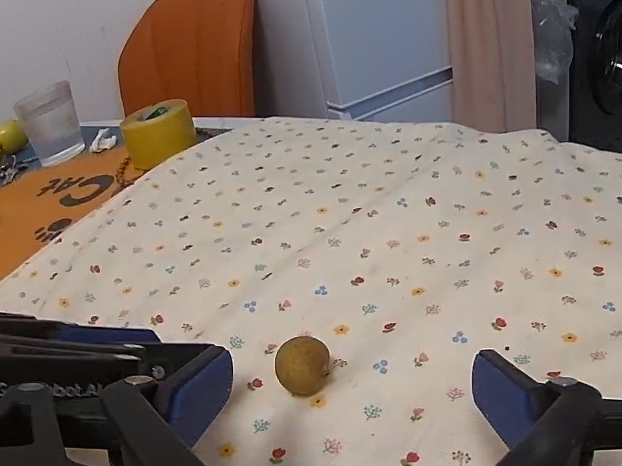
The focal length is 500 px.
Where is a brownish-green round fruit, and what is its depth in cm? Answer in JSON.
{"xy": [302, 365], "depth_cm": 21.7}
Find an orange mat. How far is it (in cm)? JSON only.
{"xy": [24, 214], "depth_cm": 47.1}
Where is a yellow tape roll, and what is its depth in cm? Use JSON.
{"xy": [159, 132], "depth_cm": 48.0}
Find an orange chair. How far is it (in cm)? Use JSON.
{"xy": [194, 48], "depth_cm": 107.5}
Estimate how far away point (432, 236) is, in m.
0.314
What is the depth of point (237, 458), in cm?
20.0
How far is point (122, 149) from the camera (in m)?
0.567
